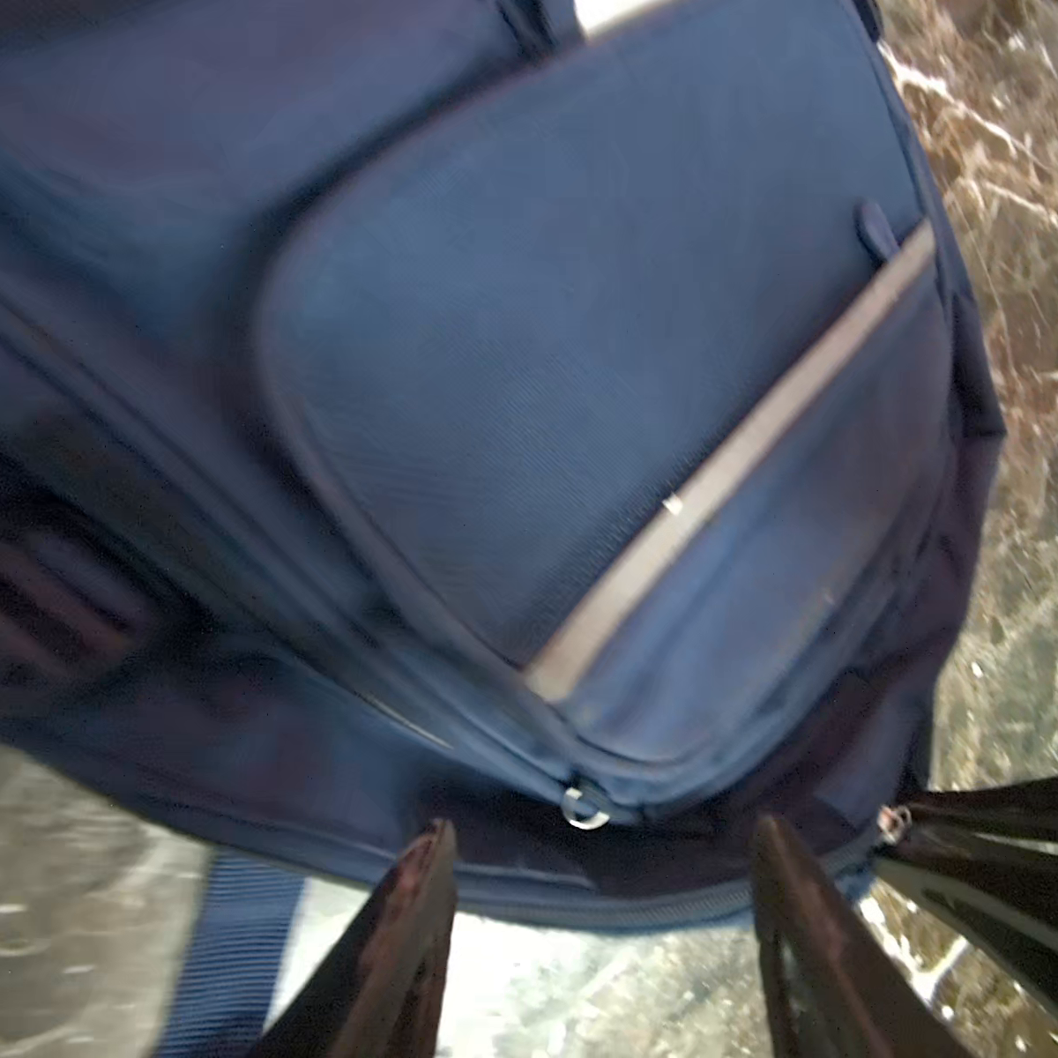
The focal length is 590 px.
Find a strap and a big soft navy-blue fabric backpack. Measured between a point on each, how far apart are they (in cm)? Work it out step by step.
Strap: pixel (224, 994), depth ≈ 14.8 cm
Big soft navy-blue fabric backpack: pixel (389, 428), depth ≈ 12.1 cm
Difference across the image ≈ 13.9 cm
Depth difference = 14.8 - 12.1 = 2.7 cm
Distance = sqrt(difference across the image^2 + depth difference^2) = sqrt(13.9^2 + 2.7^2) = 14.2 cm
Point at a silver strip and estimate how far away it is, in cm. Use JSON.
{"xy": [695, 504], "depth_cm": 15.9}
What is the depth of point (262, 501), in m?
0.112
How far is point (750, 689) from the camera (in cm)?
17.1
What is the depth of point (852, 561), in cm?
19.6
